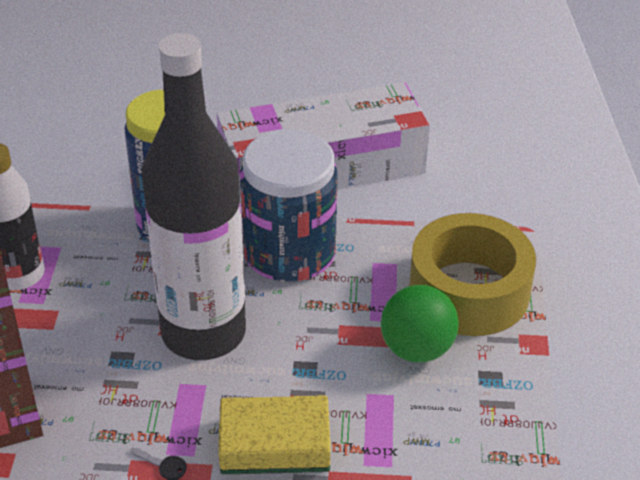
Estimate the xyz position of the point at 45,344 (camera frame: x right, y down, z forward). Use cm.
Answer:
(-24.1, 9.2, 107.7)

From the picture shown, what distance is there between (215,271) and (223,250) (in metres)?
0.021

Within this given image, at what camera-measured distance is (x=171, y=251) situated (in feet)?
3.215

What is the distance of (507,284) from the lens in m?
1.068

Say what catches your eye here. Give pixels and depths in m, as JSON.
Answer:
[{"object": "key", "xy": [165, 464], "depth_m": 0.979}, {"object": "sponge", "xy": [274, 435], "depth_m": 0.970}]

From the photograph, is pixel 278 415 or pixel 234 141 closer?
pixel 278 415

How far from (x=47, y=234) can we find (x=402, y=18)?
0.525m

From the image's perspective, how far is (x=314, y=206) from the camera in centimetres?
107.3

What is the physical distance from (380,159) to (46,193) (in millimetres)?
335

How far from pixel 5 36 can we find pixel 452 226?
617mm

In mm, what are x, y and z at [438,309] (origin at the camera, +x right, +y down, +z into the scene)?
(99, 58, 1026)

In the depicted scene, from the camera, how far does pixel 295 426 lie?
3.203ft

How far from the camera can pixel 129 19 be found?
4.774 ft

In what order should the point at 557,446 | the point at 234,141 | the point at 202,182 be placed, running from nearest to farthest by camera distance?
the point at 202,182 < the point at 557,446 < the point at 234,141

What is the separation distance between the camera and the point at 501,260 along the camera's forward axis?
44.60 inches

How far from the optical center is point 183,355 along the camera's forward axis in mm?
1065

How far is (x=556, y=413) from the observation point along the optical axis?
1.025 m

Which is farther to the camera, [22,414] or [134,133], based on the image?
[134,133]
